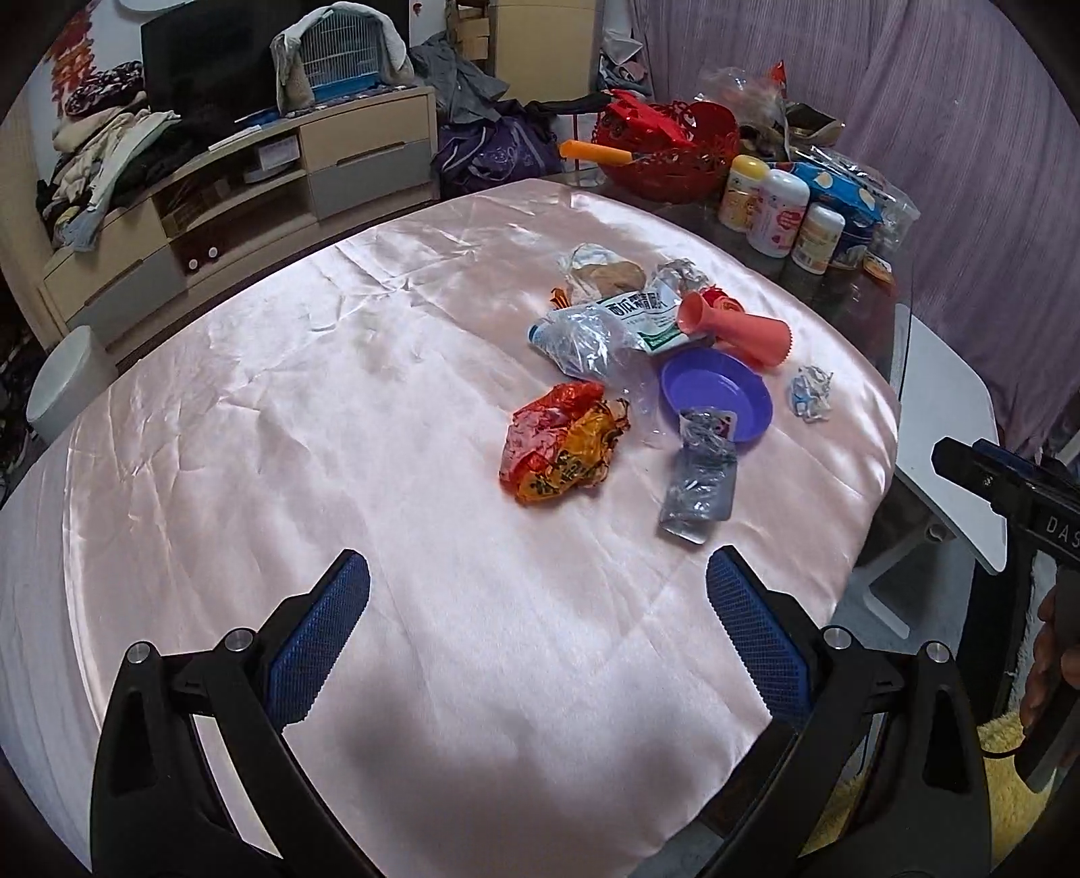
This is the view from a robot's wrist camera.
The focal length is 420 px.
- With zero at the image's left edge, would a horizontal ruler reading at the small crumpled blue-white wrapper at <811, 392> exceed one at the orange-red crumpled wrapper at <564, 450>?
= yes
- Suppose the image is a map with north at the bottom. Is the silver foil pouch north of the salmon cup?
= yes
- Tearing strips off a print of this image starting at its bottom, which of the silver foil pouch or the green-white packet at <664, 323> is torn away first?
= the silver foil pouch
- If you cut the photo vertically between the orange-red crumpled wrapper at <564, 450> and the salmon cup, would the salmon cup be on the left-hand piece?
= no
